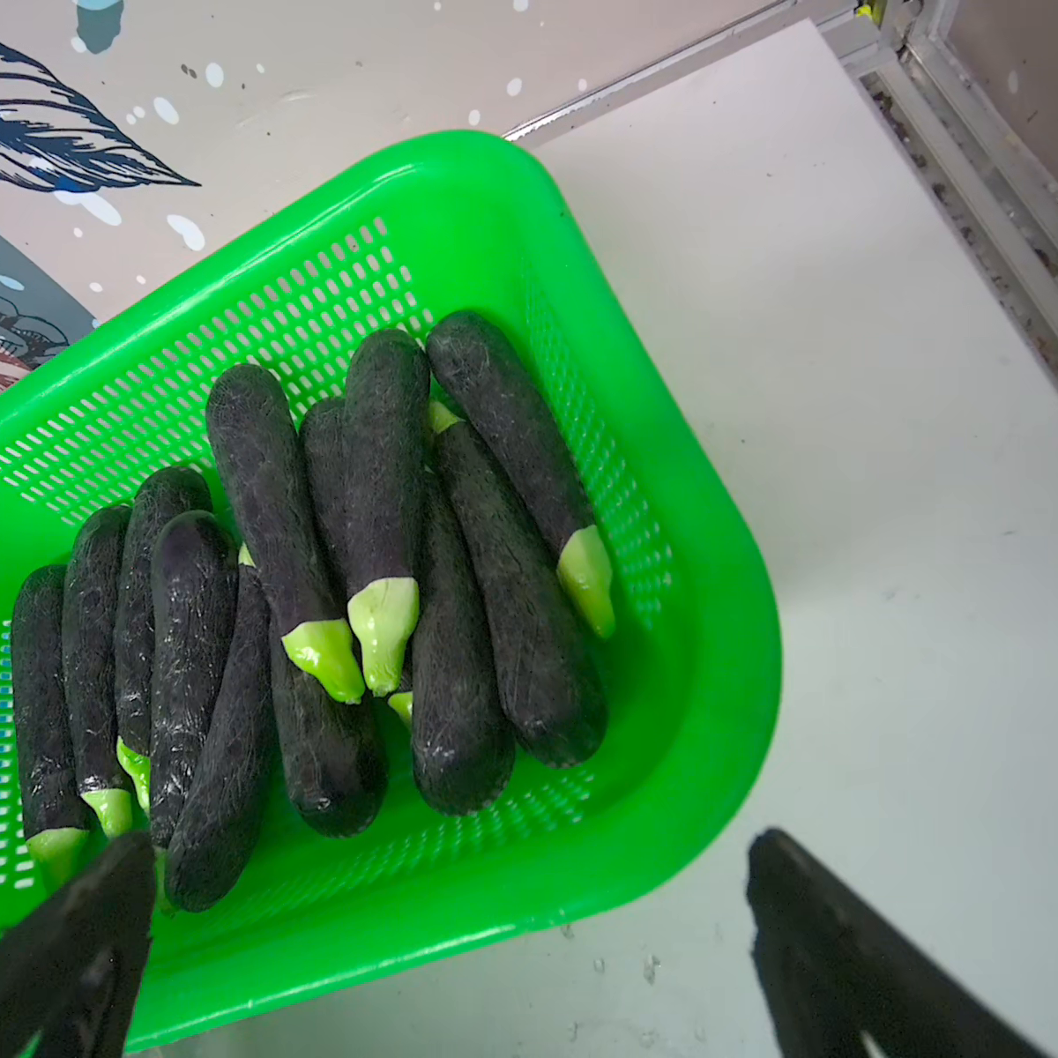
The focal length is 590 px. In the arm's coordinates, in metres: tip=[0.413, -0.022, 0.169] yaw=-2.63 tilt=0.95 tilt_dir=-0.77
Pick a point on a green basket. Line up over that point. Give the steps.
Green basket: pixel (441, 229)
Going straight down, the gripper lands at: (547, 846)
Offset right in the picture ≈ -0.035 m
Offset up in the picture ≈ 0.225 m
Picture right, in the arm's axes = (cos(yaw), sin(yaw)) = (cos(-2.63), sin(-2.63)) = (-0.872, -0.490)
Picture up, in the arm's axes = (-sin(yaw), cos(yaw)) = (0.490, -0.872)
Move = offset right · picture right + offset up · picture up = -0.035 · (-0.872, -0.490) + 0.225 · (0.490, -0.872) = (0.141, -0.179) m
Target = tip + move = (0.413, -0.022) + (0.141, -0.179) = (0.554, -0.201) m
Distance to move = √(0.141² + (-0.179)²) = 0.228 m
Lined up already (within 0.02 m)? 0.228 ≥ 0.02, so no
